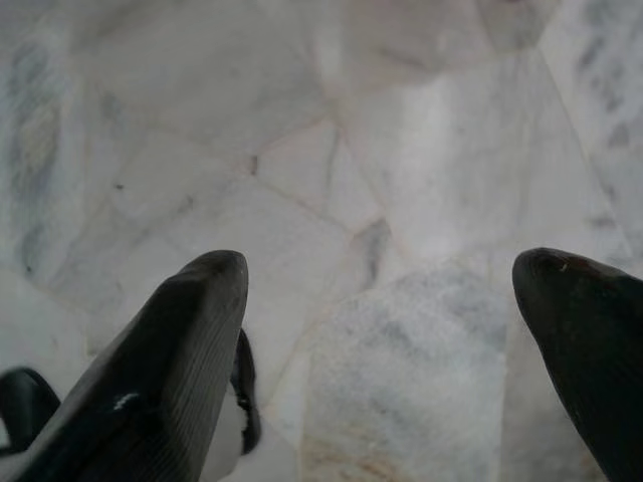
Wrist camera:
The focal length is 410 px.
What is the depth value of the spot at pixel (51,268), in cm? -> 65.7 cm
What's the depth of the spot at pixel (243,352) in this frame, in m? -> 0.618 m
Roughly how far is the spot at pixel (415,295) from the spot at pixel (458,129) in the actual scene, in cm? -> 28.8 cm
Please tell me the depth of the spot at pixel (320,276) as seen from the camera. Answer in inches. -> 25.5 in
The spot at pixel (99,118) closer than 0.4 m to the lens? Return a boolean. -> False
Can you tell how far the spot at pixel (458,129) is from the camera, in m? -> 0.677 m
